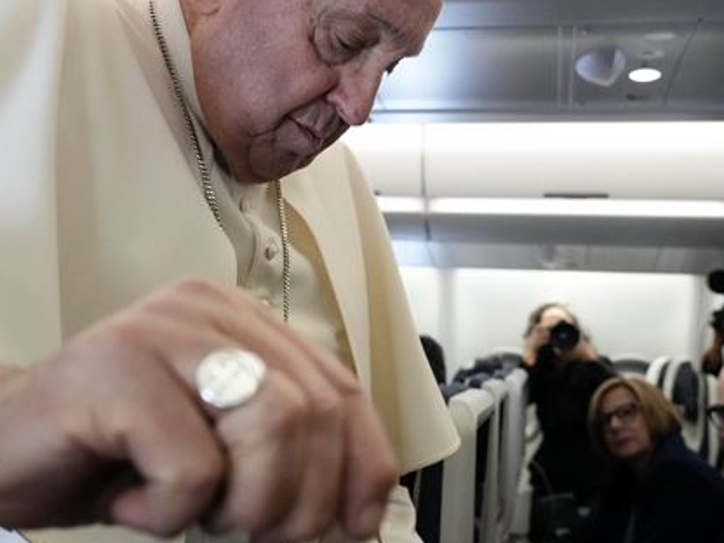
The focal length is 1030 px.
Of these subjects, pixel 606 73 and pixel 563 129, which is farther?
pixel 563 129

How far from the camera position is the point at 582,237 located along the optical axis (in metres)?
9.23

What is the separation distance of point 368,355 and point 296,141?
0.41 meters

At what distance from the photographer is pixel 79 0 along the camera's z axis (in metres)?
1.14

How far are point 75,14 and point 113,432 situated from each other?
0.82 m

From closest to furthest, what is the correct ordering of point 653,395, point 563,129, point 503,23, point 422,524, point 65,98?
point 65,98
point 422,524
point 503,23
point 653,395
point 563,129

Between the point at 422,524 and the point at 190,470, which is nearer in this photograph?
the point at 190,470

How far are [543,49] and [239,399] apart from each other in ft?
13.5

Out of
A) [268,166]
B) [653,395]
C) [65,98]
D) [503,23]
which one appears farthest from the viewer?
[653,395]

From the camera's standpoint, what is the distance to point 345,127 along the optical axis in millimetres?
1358

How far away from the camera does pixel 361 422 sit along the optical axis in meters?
0.47

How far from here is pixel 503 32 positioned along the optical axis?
4128mm

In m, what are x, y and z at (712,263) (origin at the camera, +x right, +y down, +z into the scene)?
(3.41, -0.08, 10.23)

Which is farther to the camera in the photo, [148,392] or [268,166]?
[268,166]

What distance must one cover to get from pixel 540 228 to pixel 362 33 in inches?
316

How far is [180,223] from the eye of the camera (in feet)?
3.83

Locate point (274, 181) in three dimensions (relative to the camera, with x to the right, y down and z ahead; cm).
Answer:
(-13, -13, 153)

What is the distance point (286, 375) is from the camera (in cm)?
45

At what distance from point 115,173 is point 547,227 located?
8205 mm

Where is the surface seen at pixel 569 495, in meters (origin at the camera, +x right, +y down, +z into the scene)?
(1.51, 1.62, 7.65)

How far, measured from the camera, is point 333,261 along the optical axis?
1.53 m

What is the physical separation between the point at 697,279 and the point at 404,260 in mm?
4236

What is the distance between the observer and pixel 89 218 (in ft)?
3.53
